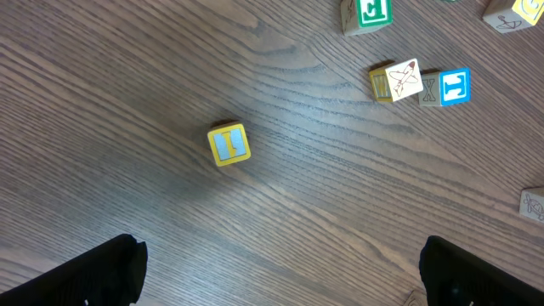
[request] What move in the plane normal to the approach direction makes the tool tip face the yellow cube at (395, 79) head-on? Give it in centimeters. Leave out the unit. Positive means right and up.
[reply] [10.6, 2.6]
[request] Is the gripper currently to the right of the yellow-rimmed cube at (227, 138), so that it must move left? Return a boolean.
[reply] true
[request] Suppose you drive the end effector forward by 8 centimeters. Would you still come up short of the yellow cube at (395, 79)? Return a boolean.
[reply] true
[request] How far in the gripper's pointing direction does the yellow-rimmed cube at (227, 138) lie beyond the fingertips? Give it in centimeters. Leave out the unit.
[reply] 13.6
